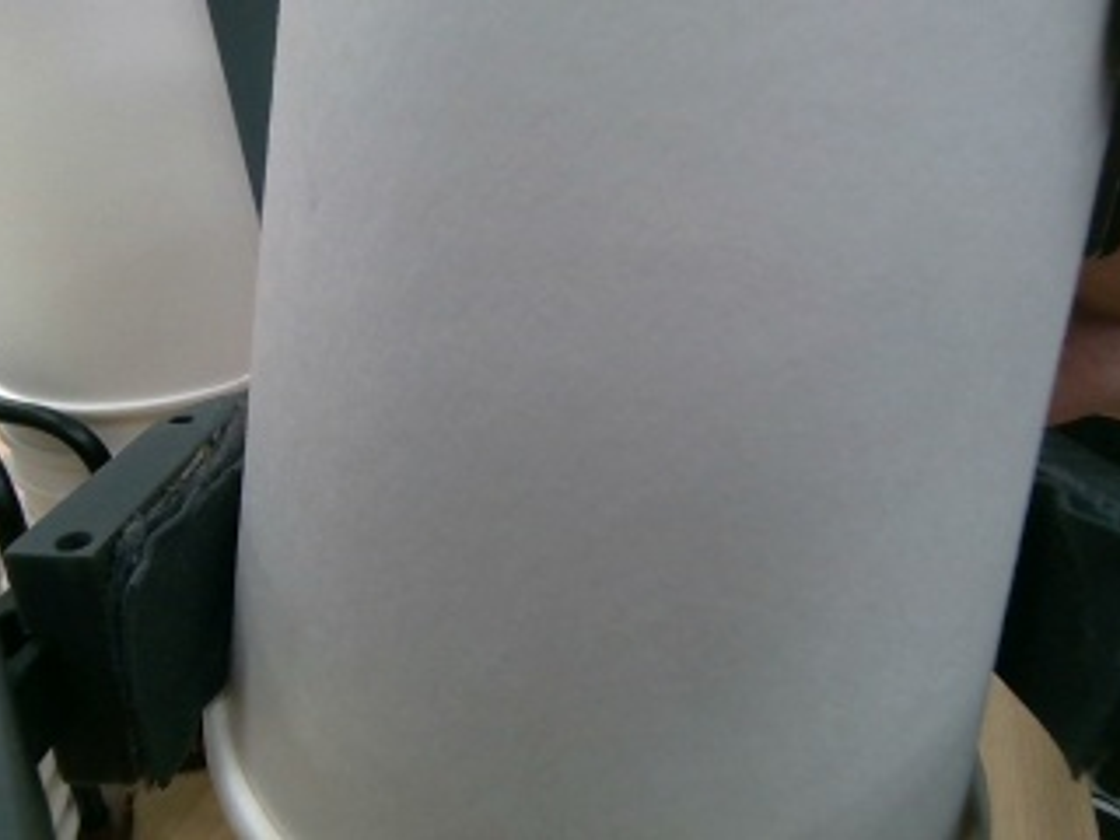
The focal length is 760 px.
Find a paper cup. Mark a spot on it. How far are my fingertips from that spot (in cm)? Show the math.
Where the fingertips would meet: at (568, 470), depth ≈ 11.4 cm
Paper cup: at (670, 236), depth ≈ 5.1 cm
Ahead = object depth − fingertip depth = 5.1 − 11.4 = -6.3 cm
Right of the fingertips ≈ 0.2 cm
Down from the fingertips ≈ -2.0 cm
Straight-line distance = √(ahead² + right² + down²) = √((-6.3)² + 0.2² + (-2.0)²) = 6.6 cm
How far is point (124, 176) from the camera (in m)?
0.185
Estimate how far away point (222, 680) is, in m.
0.082
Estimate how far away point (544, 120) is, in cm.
5.1
